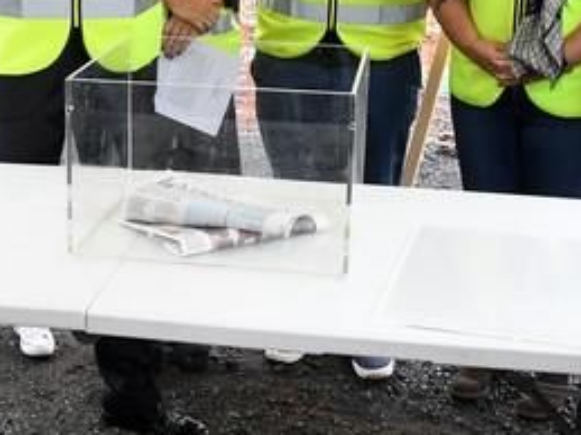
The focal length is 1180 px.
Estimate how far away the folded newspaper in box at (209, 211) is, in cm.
231.2
